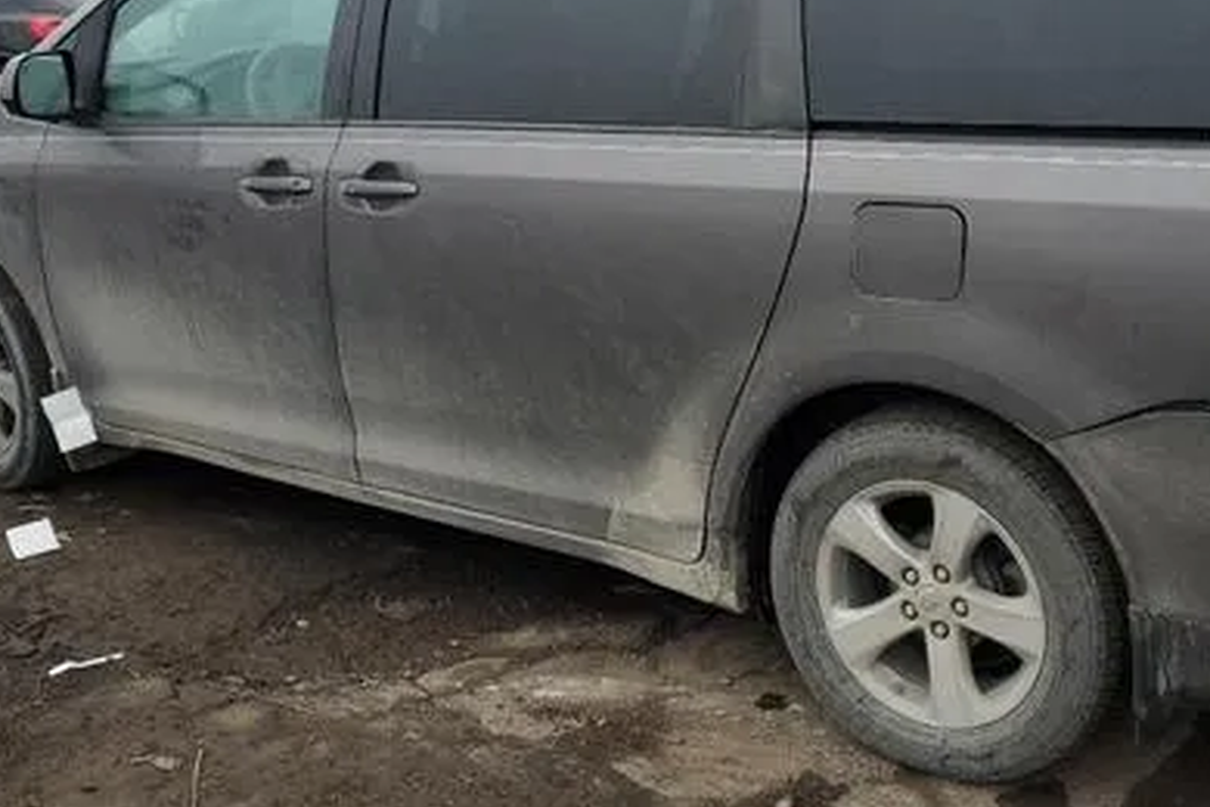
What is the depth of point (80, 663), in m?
3.908
